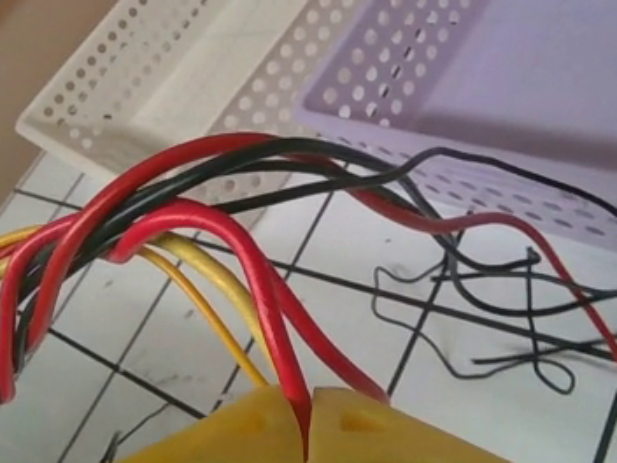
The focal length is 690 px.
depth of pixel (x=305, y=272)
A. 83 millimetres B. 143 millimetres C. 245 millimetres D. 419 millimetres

D.

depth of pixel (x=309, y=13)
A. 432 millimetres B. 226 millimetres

A.

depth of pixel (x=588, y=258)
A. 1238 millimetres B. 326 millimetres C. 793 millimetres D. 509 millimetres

B.

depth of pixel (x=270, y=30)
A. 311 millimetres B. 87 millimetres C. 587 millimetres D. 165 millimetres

C.

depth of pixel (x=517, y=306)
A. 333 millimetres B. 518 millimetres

A.

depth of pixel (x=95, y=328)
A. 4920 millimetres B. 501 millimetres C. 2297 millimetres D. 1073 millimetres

B.

